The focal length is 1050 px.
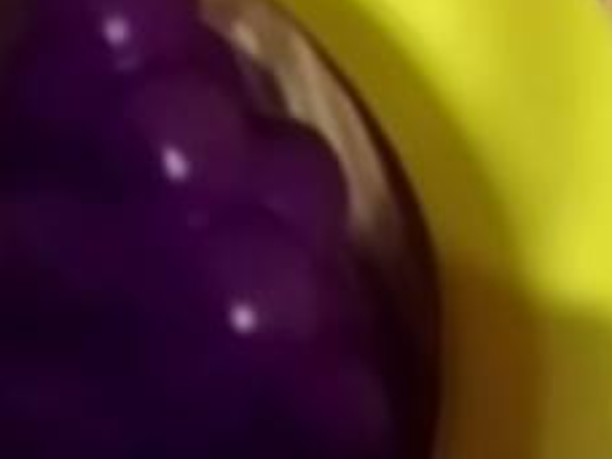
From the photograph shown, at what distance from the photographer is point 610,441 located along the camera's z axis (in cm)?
12.3

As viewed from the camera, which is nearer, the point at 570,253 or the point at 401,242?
the point at 570,253

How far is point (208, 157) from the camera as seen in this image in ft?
0.316

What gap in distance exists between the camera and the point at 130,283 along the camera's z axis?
3.65 inches

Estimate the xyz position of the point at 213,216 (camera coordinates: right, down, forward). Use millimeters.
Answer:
(-8, -1, 96)

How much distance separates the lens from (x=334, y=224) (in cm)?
10.9

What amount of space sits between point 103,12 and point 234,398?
38 millimetres

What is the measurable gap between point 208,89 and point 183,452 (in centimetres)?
3.4

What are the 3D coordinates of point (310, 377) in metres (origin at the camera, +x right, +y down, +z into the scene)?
(0.000, 0.014, 0.097)

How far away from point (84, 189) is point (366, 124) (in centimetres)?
4.8

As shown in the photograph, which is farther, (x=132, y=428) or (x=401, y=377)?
(x=401, y=377)

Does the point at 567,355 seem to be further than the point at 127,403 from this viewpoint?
Yes

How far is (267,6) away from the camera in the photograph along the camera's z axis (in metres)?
0.124

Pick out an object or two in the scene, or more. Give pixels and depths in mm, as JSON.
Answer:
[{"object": "grapes", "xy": [151, 259], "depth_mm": 93}]

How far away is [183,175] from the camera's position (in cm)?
9.5

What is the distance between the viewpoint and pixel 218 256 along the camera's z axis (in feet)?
0.310

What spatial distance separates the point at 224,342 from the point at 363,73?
38 mm

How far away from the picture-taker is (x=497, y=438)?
12.7cm
